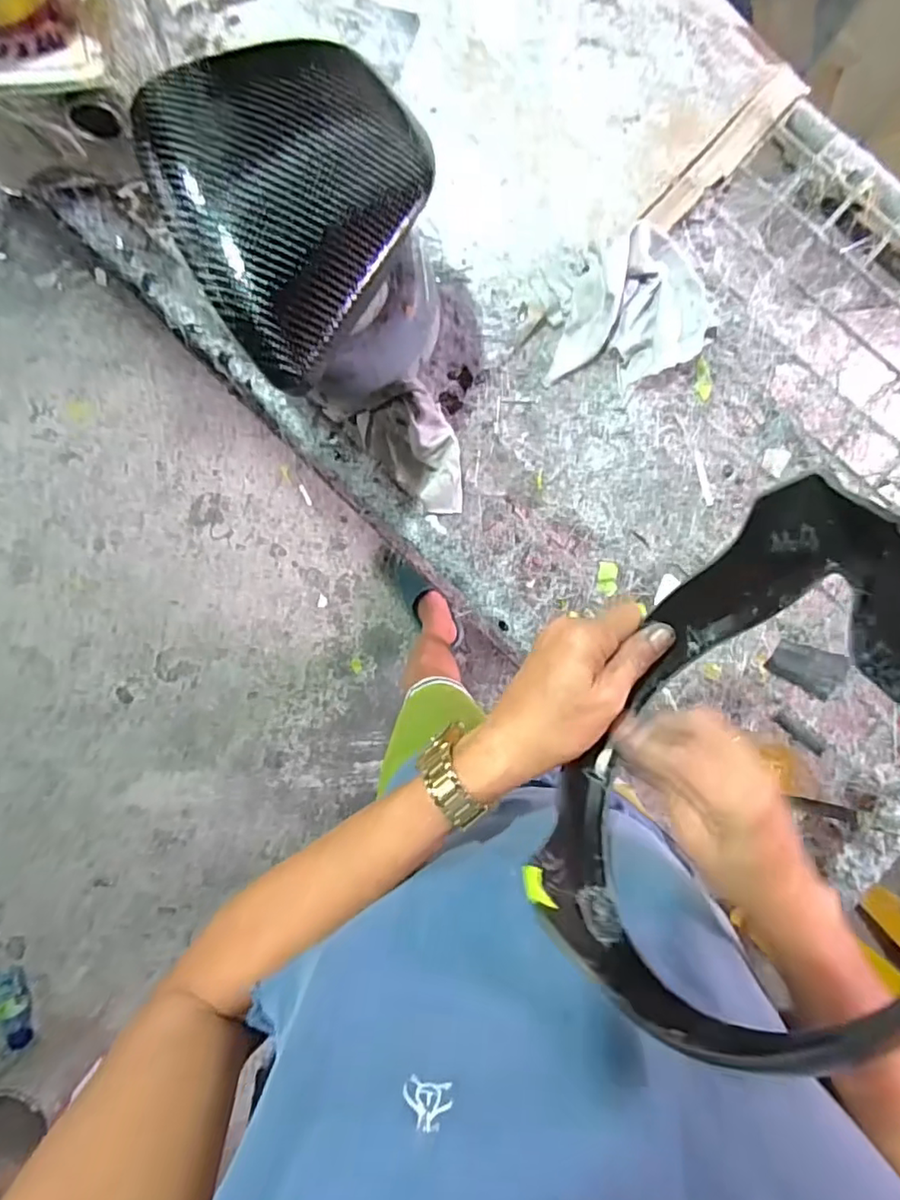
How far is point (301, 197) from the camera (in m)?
0.352
